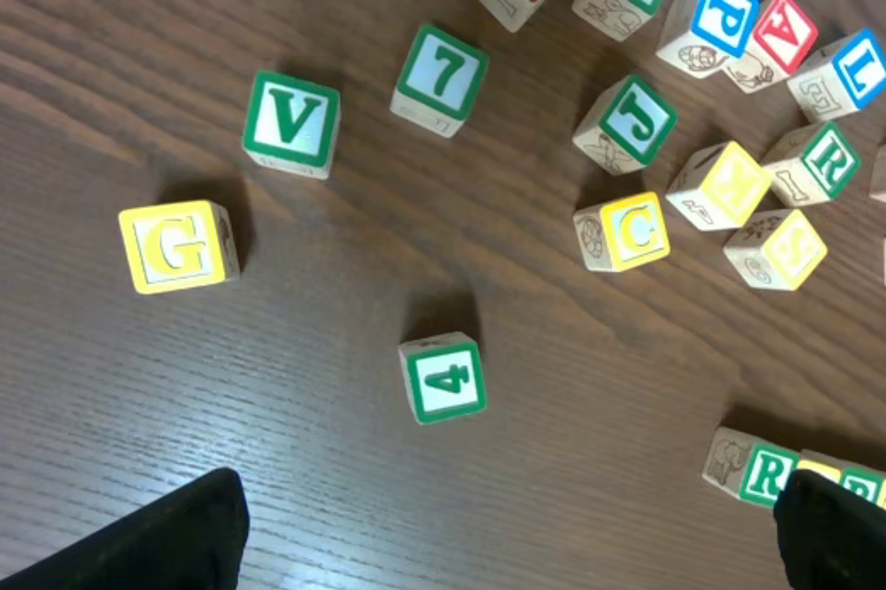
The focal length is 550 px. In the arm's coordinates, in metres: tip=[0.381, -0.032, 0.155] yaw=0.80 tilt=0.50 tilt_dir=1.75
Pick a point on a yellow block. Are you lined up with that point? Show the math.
Yellow block: at (633, 223)
Spot straight below the gripper: (402, 370)
Gap right in the picture ≈ 0.101 m
Gap up in the picture ≈ 0.064 m
Picture right, in the arm's axes = (cos(yaw), sin(yaw)) = (cos(0.80), sin(0.80)) = (0.697, 0.717)
Picture up, in the arm's axes = (-sin(yaw), cos(yaw)) = (-0.717, 0.697)
Move = gap right × picture right + gap up × picture up = 0.101 × (0.697, 0.717) + 0.064 × (-0.717, 0.697) = (0.025, 0.117) m
Target = tip + move = (0.381, -0.032) + (0.025, 0.117) = (0.406, 0.085) m
Distance to move = √(0.025² + 0.117²) = 0.120 m
Lined up (within 0.02 m)? 0.120 ≥ 0.02, so no
